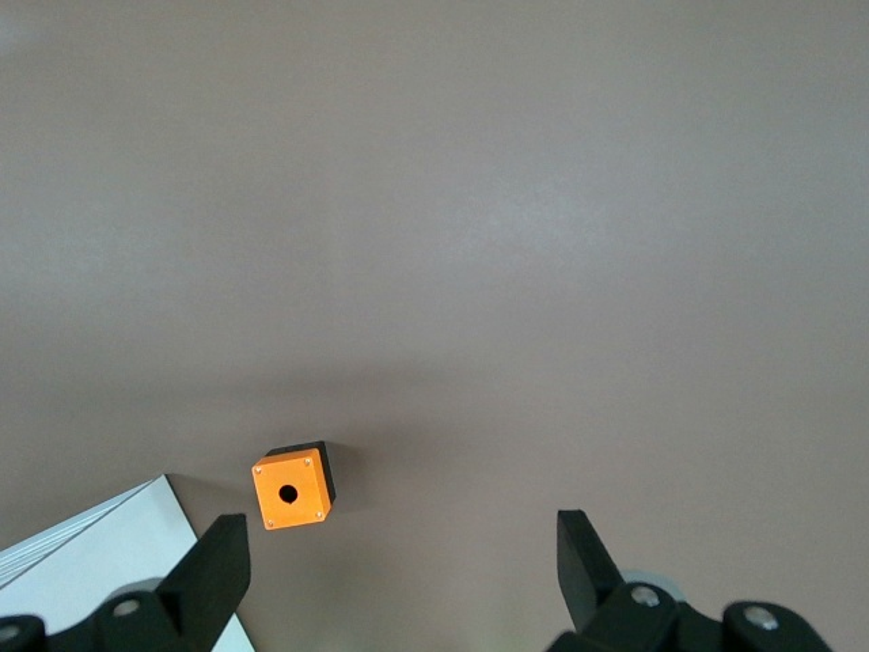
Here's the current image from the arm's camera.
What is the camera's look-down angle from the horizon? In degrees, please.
84
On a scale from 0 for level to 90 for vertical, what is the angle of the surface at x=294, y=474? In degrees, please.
3
